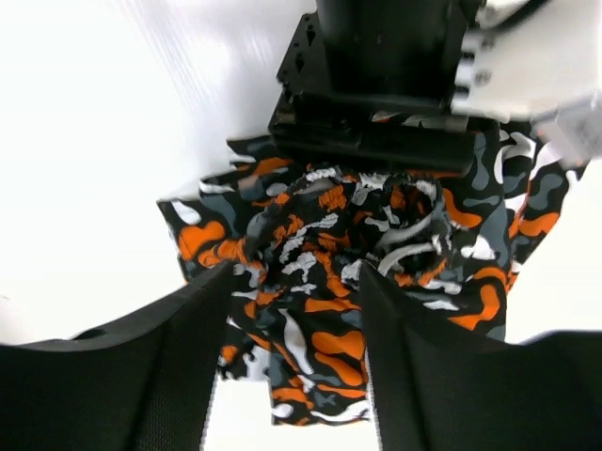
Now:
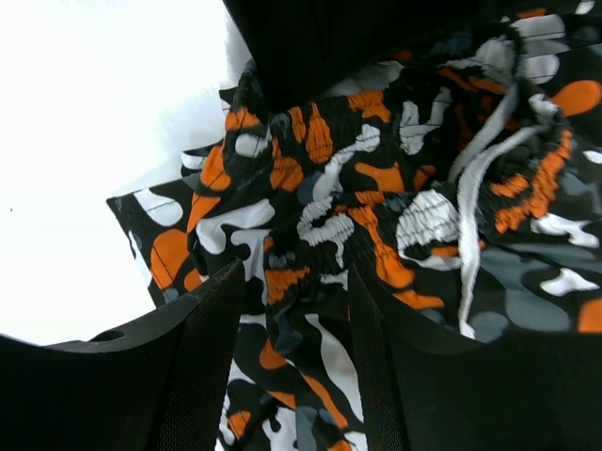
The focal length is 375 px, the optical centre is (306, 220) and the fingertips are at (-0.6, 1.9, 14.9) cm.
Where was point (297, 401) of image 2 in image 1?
[271, 349]
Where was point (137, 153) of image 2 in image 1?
[174, 176]
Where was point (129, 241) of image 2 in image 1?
[167, 228]
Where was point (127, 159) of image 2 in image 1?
[168, 178]
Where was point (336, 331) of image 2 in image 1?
[297, 318]
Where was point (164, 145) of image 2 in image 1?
[190, 171]
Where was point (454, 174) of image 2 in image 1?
[382, 244]
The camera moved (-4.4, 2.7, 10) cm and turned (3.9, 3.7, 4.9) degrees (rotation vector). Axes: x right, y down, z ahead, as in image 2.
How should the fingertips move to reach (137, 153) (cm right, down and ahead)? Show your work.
In image 1: (174, 176)
Lens distortion: small
Corrected for the turn = (174, 176) rotated by (-3.9, -3.7, -4.9) degrees = (145, 214)
Shift in y = 214 - 153 = 61 px
Pixels from centre = 214 - 220 = -6 px
Depth = (focal length * move down - pixels from centre * move ahead) / shift = (375 * 2.7 - (-6) * 10) / 61 = (1012.5 - (-60)) / 61 = 1072.5 / 61 = 17.6 cm
Right of the camera = (x - centre x) * depth / focal length = (137 - 306) * 17.6 / 375 = -7.9 cm
Down from the camera = (y - centre y) * depth / focal length = (153 - 220) * 17.6 / 375 = -3.1 cm
From the fingertips = (right, down, depth) - fingertips = (-7.9, -3.1, 17.6) - (-0.6, 1.9, 14.9) = (-7.3, -5.0, 2.7) cm
Between the fingers? no
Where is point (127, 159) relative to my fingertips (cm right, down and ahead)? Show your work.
In image 1: (168, 178)
Lens distortion: small
Corrected for the turn = (168, 178) rotated by (-3.9, -3.7, -4.9) degrees = (138, 216)
Shift in y = 216 - 159 = 57 px
Pixels from centre = 216 - 220 = -4 px
Depth = (focal length * move down - pixels from centre * move ahead) / shift = (375 * 2.7 - (-4) * 10) / 57 = (1012.5 - (-40)) / 57 = 1052.5 / 57 = 18.5 cm
Right of the camera = (x - centre x) * depth / focal length = (127 - 306) * 18.5 / 375 = -8.8 cm
Down from the camera = (y - centre y) * depth / focal length = (159 - 220) * 18.5 / 375 = -3.0 cm
From the fingertips = (right, down, depth) - fingertips = (-8.8, -3.0, 18.5) - (-0.6, 1.9, 14.9) = (-8.2, -4.9, 3.6) cm
Between the fingers? no
